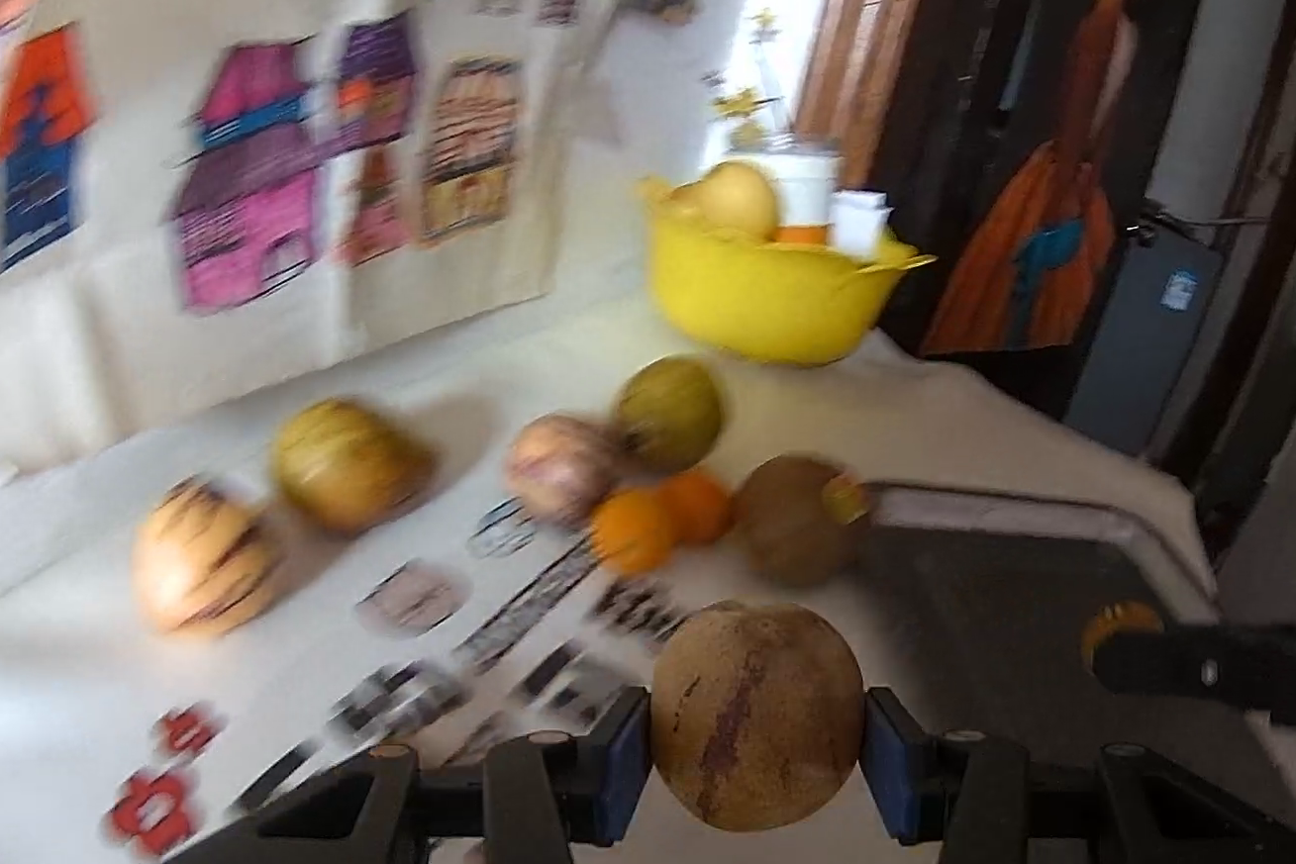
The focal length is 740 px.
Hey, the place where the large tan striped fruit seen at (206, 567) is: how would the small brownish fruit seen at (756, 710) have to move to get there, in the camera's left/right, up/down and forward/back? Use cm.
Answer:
16.6 cm to the left, 1.9 cm up, 5.5 cm forward
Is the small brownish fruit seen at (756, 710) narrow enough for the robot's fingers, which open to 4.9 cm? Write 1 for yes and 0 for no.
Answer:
1
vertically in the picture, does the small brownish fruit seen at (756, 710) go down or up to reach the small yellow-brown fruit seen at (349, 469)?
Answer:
up
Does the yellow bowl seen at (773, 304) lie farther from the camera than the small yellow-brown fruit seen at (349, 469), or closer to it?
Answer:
farther
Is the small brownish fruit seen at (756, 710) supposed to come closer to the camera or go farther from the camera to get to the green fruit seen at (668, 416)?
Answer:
farther
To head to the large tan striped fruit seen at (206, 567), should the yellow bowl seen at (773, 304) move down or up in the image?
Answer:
down
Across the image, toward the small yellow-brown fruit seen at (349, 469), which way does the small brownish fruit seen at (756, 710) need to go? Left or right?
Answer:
left
